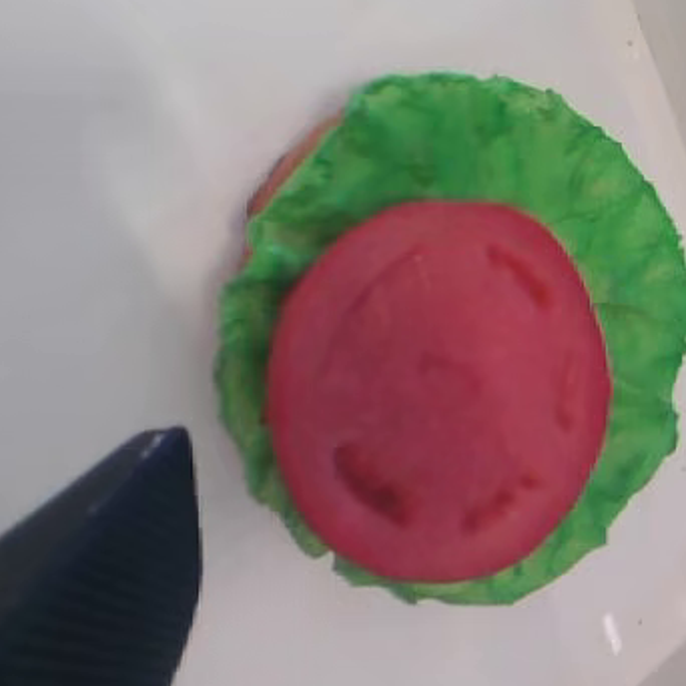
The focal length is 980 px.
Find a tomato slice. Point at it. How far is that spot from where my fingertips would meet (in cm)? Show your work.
Where the fingertips would meet: pixel (476, 468), depth ≈ 12.1 cm
Tomato slice: pixel (440, 386), depth ≈ 17.6 cm
Forward = object depth − fingertip depth = 17.6 − 12.1 = 5.5 cm
Right of the fingertips ≈ -0.6 cm
Down from the fingertips ≈ -0.2 cm
Total distance = √(forward² + right² + down²) = √(5.5² + (-0.6)² + (-0.2)²) = 5.5 cm
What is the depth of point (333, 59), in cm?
22.4
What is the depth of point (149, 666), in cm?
10.4
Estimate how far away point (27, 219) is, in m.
0.187
